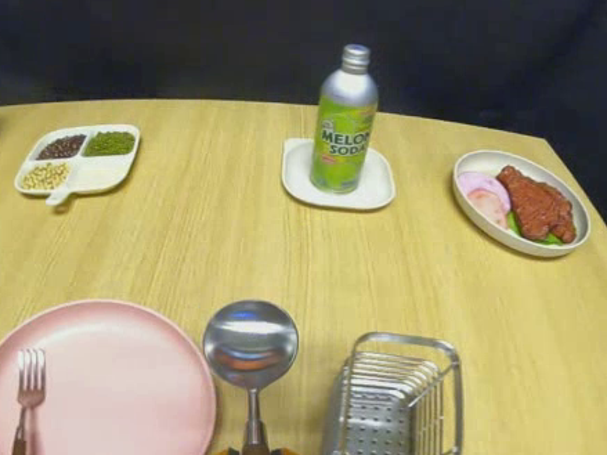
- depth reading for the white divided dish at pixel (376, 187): 52 cm.
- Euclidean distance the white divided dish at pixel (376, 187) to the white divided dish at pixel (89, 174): 35 cm.
